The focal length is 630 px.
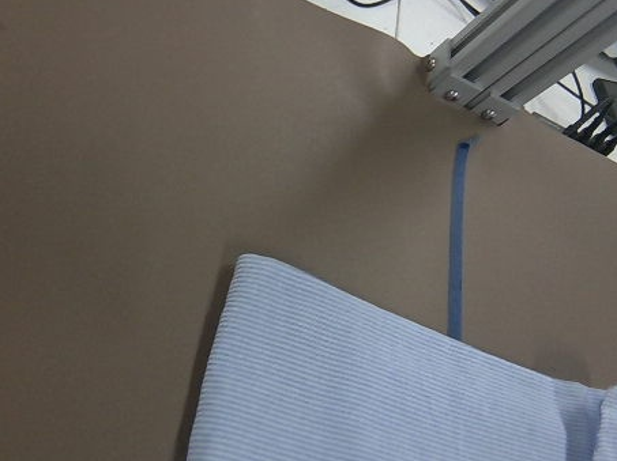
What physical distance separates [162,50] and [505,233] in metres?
0.243

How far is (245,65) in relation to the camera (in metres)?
0.362

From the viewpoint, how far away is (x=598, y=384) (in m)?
0.408

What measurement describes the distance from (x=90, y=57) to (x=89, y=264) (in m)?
0.110

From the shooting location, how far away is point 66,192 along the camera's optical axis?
0.283 meters

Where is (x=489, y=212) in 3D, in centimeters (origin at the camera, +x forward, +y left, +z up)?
(41.6, -11.8, 1.2)

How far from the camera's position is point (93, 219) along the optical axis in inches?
11.23

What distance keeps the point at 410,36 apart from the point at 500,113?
0.709 ft

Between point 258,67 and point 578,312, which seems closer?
point 258,67

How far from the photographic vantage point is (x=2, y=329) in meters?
0.250

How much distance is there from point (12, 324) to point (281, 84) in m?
0.198

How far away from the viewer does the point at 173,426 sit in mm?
270

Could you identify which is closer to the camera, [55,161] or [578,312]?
[55,161]

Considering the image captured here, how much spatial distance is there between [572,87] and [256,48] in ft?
1.545

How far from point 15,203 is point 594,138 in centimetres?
53.9

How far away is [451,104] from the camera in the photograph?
43.6 centimetres

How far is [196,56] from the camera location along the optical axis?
34.7 centimetres

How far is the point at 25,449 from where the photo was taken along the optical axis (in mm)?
240

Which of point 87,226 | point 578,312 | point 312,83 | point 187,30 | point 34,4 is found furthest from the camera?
point 578,312

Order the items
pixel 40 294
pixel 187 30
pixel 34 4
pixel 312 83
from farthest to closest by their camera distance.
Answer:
pixel 312 83, pixel 187 30, pixel 34 4, pixel 40 294

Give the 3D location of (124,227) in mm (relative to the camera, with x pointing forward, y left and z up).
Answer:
(291, 85, 1)

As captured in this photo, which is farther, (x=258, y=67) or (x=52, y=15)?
(x=258, y=67)

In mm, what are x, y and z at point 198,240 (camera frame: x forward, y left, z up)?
(307, 54, -5)
